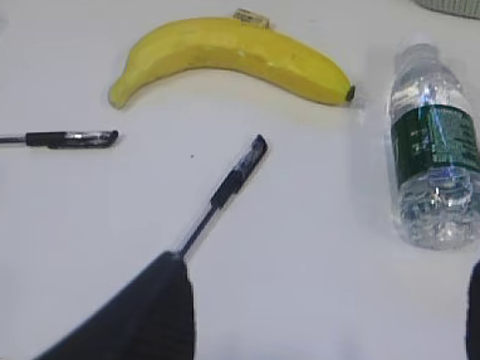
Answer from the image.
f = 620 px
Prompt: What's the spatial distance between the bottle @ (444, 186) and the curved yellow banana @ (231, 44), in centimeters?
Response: ~22 cm

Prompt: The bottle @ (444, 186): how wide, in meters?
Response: ~0.06 m

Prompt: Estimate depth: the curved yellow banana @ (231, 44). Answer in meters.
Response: ~0.50 m

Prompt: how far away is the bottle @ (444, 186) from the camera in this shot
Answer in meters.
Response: ~0.39 m

